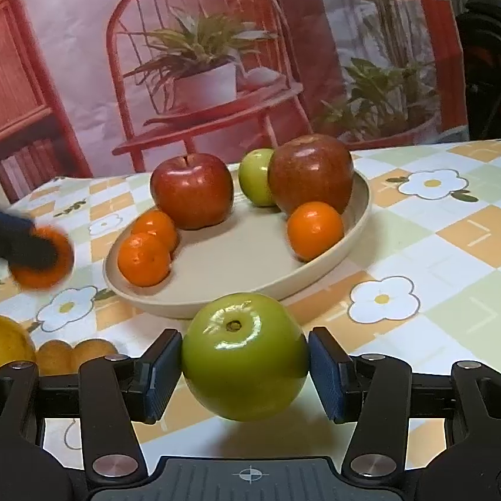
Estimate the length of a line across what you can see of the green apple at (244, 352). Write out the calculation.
Actual size ~ 4.2 cm
Opposite edges: (244, 293), (244, 420)
Size in the image = 420 - 293 = 127 px
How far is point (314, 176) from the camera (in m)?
0.279
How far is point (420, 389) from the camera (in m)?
0.085
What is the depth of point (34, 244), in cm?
18.7
